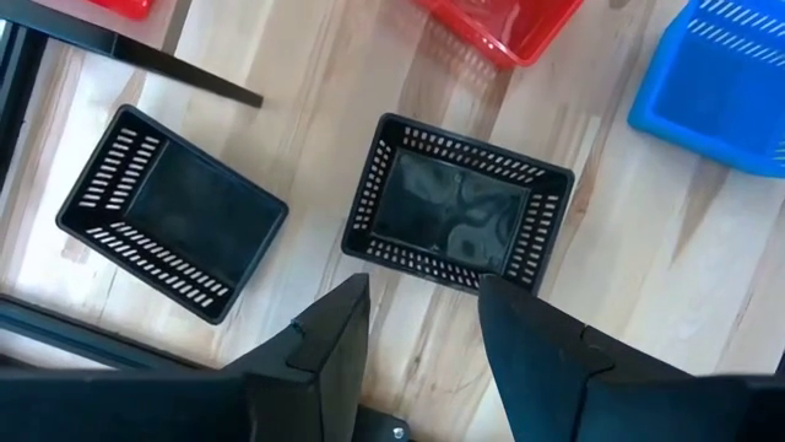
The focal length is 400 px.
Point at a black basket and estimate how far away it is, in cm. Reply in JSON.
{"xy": [456, 215], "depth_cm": 36.1}
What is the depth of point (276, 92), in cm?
36.0
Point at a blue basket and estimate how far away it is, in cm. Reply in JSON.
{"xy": [709, 102], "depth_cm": 35.1}
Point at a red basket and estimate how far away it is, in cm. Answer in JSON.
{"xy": [510, 28], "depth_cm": 35.4}
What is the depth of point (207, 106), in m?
0.361
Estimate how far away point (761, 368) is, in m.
0.372
